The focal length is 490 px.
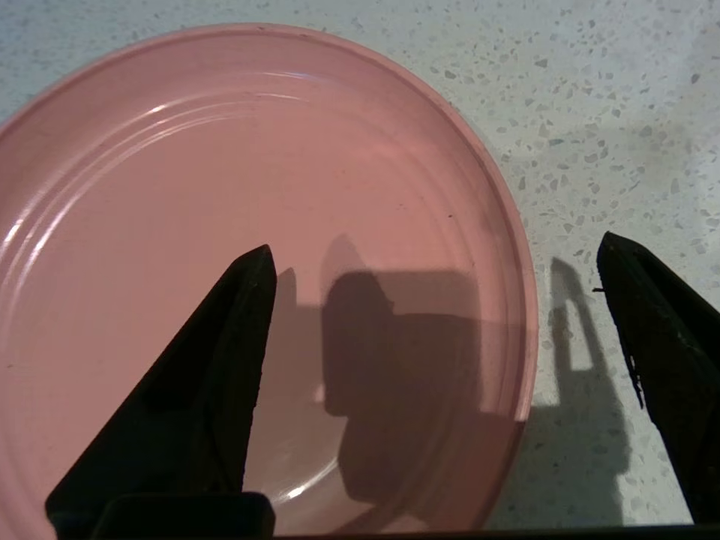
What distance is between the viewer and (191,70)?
0.623 feet

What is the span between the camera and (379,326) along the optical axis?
16.4 centimetres

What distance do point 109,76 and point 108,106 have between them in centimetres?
1.2

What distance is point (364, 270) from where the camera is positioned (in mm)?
169

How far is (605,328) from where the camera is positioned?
149mm

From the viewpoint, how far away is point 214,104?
194mm

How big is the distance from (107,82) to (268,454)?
5.91 inches

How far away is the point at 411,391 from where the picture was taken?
156 millimetres

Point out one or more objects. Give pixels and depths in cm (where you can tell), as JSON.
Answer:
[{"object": "pink plate", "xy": [172, 225], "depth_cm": 19.2}, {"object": "speckled countertop", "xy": [712, 112]}]

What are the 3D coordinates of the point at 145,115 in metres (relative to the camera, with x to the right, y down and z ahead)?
(-0.083, -0.060, 0.199)

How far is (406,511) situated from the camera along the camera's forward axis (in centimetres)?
14.8

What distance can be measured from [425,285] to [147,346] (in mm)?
103

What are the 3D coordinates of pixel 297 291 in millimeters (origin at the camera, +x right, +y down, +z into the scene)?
(-22, 7, 175)

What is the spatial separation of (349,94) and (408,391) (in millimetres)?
105

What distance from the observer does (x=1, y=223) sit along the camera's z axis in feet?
0.65
